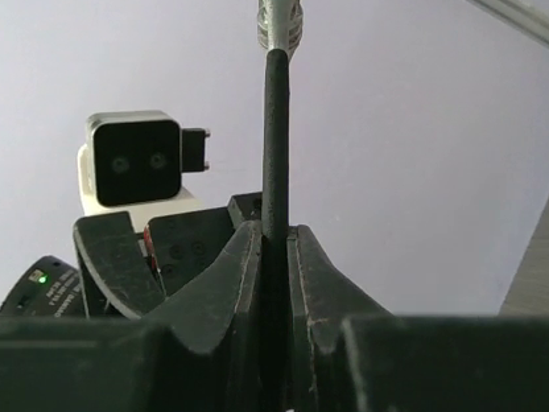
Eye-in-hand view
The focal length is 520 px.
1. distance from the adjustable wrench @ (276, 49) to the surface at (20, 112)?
66.7 cm
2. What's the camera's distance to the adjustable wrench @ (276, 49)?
13.0 cm
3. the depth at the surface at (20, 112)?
69.6 cm
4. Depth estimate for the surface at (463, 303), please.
77.3 cm
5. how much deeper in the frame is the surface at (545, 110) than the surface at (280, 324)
69.3 cm
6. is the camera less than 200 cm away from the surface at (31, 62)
yes
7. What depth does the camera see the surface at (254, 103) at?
73.4 cm
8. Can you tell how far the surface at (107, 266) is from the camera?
19.5 cm
